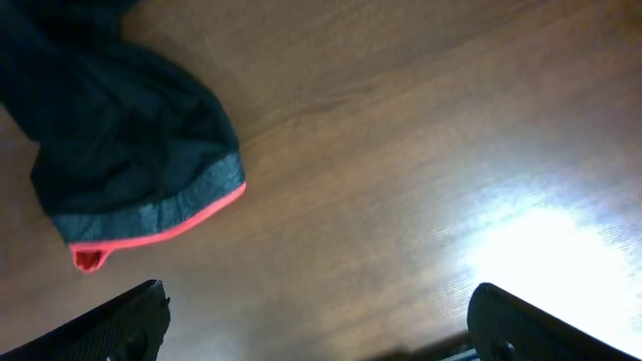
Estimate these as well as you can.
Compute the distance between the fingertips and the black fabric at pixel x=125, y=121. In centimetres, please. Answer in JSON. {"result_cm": 38.3}
